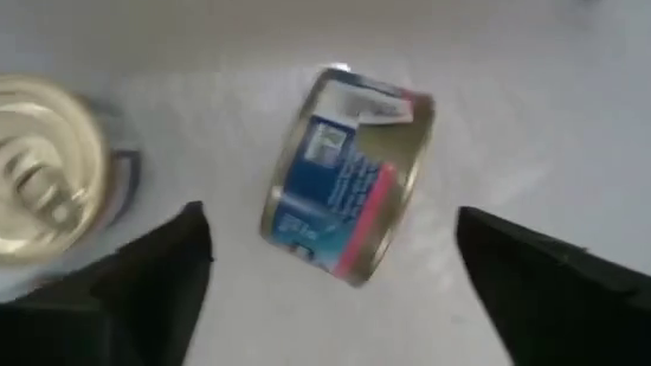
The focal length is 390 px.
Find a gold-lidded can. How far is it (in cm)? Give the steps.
Pixel: (15, 165)
Edges: (30, 76), (30, 262)
Size in the image = 262 - 76 = 186 px
Actual size ≈ 8.0 cm
Distance = focal length · actual size / size in the image = 390 · 8.0 / 186 = 16.8 cm
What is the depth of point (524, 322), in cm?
8.0
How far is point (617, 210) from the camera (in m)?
0.20
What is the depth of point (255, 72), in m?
0.21
